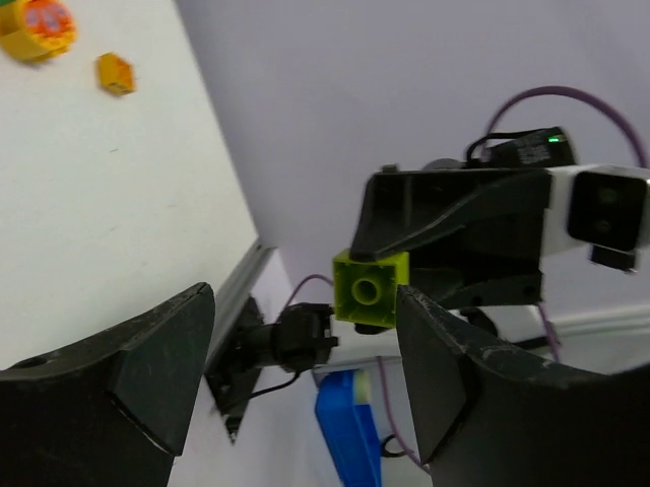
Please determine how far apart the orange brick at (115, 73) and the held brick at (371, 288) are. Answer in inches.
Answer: about 15.2 inches
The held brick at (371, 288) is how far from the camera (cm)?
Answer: about 19.9 centimetres
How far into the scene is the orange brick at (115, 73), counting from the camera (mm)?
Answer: about 418 millimetres
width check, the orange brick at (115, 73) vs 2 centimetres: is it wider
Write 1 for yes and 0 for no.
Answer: 1
